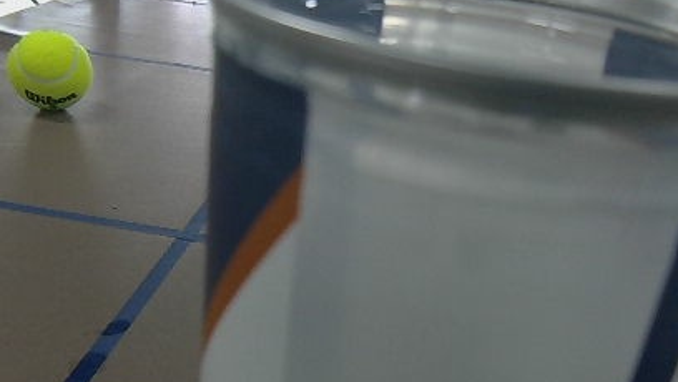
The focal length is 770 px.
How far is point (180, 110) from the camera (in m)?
0.721
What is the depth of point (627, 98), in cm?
10.8
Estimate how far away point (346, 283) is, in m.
0.104
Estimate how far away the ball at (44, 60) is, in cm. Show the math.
Real size ≈ 6.3 cm
Edges: (28, 36), (72, 102)
Size in pixels = √((72 - 28)² + (102 - 36)²) = 79 px
Depth = focal length × real size / size in pixels = 770 × 6.3 / 79 = 61.4 cm
